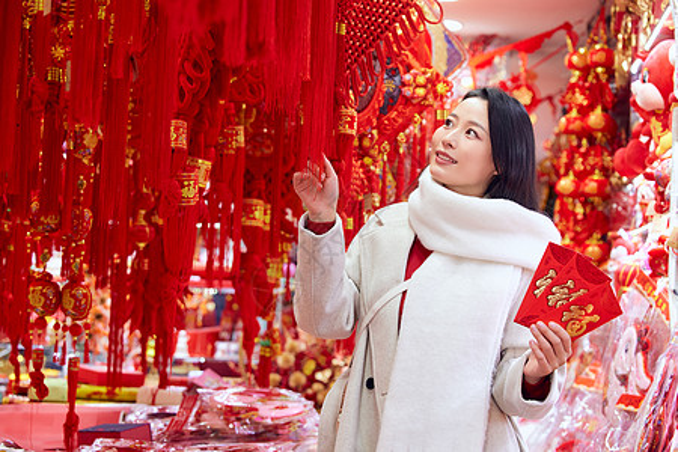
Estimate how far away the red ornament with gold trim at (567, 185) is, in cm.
403.5
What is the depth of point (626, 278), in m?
2.660
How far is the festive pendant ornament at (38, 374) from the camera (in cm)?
193.0
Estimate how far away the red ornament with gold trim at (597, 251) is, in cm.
393.4
